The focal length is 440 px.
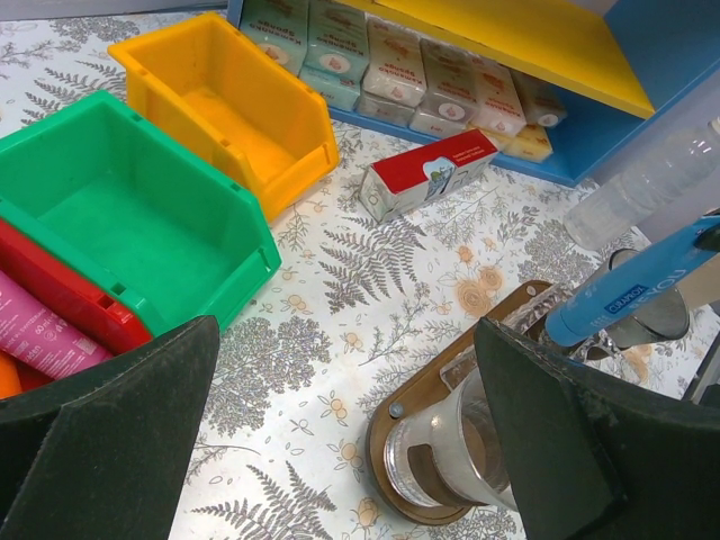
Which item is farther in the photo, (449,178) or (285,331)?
(449,178)

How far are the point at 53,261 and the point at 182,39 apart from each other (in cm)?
24.9

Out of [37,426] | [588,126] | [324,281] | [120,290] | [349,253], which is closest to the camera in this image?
[37,426]

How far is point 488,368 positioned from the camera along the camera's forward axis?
13.5cm

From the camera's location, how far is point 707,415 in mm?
67

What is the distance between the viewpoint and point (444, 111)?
523mm

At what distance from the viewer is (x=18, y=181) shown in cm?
29.3

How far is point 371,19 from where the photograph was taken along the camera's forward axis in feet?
1.746

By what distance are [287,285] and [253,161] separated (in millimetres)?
139

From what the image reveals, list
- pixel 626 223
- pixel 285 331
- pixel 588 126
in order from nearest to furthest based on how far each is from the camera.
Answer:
pixel 285 331, pixel 626 223, pixel 588 126

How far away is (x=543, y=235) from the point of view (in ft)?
1.852

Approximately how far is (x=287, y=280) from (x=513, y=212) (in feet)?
1.073

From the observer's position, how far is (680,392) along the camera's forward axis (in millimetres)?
517

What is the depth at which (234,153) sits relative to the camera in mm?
339

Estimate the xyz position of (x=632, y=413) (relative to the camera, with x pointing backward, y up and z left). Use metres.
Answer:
(-0.070, -0.022, -0.045)

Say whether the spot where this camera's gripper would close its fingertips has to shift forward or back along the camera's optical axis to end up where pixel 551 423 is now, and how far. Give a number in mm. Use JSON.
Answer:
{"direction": "back", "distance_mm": 56}

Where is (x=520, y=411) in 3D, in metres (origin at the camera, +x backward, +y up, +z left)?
(-0.111, -0.035, -0.043)

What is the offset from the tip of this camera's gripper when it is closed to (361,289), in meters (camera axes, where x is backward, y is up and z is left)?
(-0.269, 0.003, -0.011)

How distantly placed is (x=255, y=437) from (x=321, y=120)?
0.927ft

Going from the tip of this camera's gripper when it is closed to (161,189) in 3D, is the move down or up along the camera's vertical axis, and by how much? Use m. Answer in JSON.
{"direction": "up", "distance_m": 0.086}

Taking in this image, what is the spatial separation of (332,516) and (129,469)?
0.261 m

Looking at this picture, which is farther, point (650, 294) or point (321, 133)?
point (321, 133)

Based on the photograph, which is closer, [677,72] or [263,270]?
[263,270]

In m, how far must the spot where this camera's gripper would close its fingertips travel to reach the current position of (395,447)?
0.190

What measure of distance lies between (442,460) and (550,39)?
0.498m

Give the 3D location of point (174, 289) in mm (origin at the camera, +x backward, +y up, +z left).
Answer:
(-349, -12, 140)

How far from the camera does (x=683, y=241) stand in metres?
0.232
